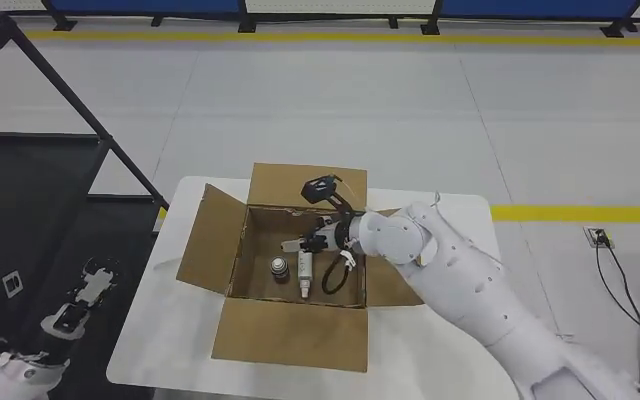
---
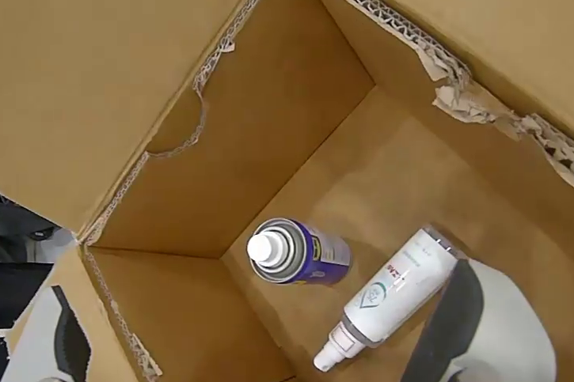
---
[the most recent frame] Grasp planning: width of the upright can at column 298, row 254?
1.6 in.
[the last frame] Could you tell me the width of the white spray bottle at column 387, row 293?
1.5 in.
